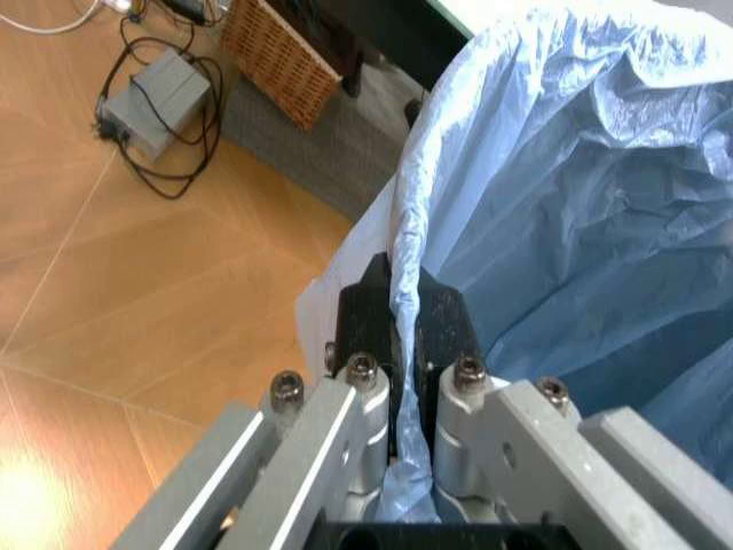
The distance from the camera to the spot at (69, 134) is 32.3 in.
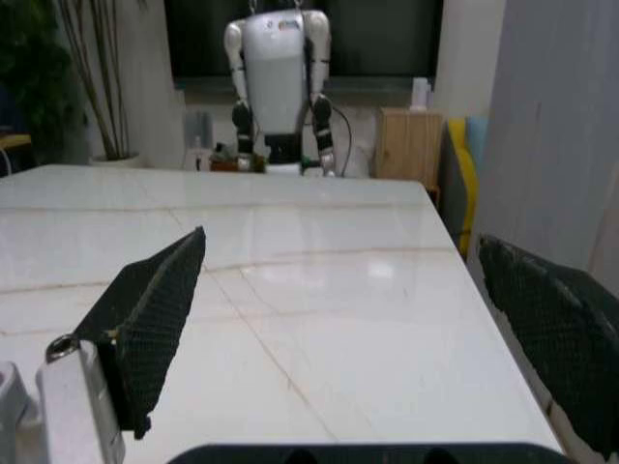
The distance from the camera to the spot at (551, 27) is 42.8 in.
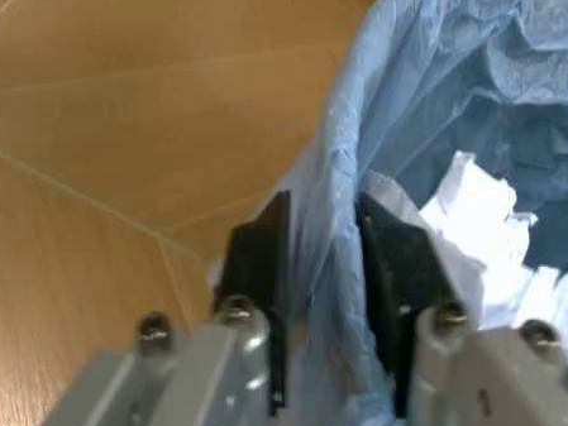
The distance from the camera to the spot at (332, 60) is 21.1 in.
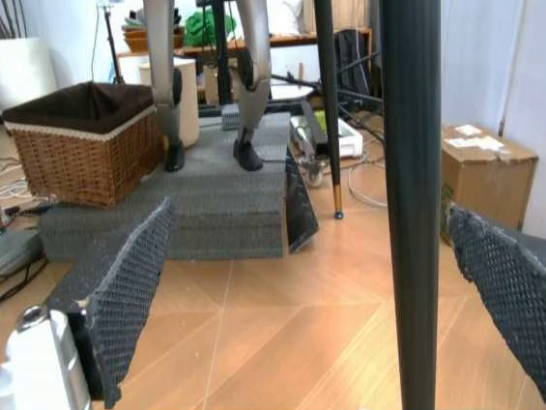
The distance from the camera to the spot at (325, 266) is 34.0 in.
